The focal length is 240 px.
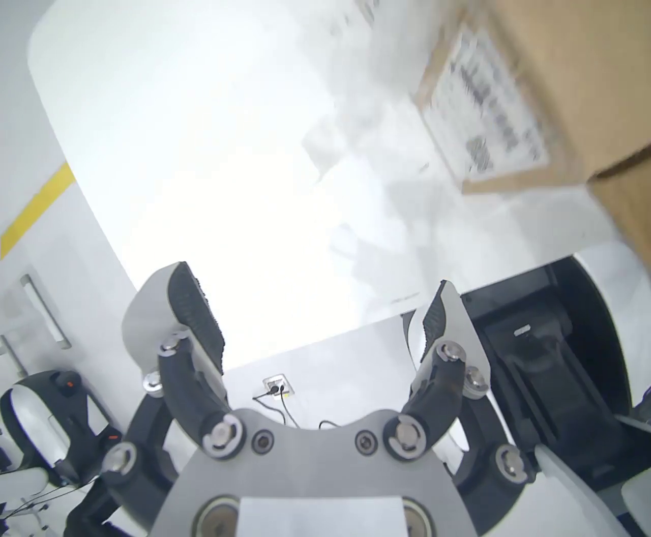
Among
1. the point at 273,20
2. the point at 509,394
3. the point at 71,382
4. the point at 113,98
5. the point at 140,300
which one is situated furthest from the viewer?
the point at 71,382

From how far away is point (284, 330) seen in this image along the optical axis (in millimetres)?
339

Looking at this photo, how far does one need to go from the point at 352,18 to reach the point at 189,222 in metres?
0.295

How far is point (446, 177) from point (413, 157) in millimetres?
42

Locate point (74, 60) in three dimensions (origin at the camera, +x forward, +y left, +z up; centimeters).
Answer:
(28.8, 33.4, 28.8)

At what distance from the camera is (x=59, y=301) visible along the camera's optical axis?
4.175 ft

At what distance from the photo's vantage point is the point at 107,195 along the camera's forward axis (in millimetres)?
332

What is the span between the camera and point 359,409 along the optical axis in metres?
1.084

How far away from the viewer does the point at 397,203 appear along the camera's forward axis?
10.57 inches

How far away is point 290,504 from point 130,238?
41.1cm

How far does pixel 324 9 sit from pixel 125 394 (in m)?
1.883

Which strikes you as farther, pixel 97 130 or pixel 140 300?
pixel 97 130

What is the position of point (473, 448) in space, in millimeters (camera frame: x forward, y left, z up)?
(73, -50, -57)

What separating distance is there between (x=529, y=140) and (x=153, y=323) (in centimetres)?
19.8

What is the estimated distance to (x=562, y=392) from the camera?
0.555m

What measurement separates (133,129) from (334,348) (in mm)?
939

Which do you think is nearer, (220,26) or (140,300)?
(140,300)

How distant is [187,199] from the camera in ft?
1.025

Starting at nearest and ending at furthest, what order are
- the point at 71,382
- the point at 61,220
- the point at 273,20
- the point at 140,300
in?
the point at 140,300, the point at 273,20, the point at 61,220, the point at 71,382

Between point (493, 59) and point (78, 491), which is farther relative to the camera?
point (78, 491)

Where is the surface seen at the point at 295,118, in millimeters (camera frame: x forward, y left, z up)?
(263, 24, 169)

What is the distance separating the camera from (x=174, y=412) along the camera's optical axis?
67mm

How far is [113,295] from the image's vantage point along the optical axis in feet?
3.884
